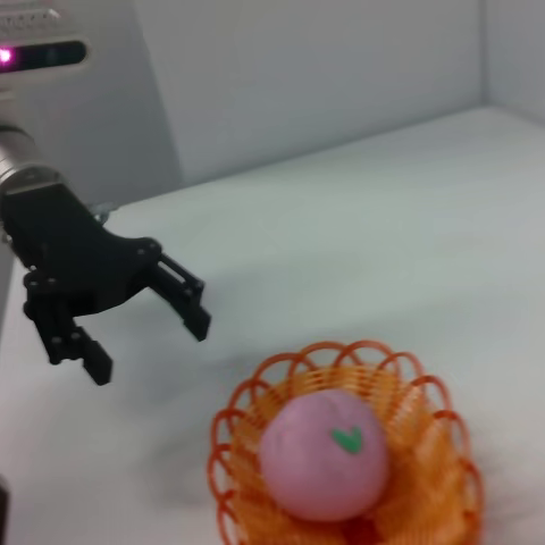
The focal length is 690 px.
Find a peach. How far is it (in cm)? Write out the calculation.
Pixel: (323, 458)
Opposite edges: (311, 392), (336, 520)
Span in the image = √((336 - 311)² + (520 - 392)²) = 130 px
True span ≈ 5.9 cm
Depth = focal length · true span / span in the image = 690 · 5.9 / 130 = 31.3 cm
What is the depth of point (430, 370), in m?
0.436
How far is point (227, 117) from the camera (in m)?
0.811
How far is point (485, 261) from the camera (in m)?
0.541
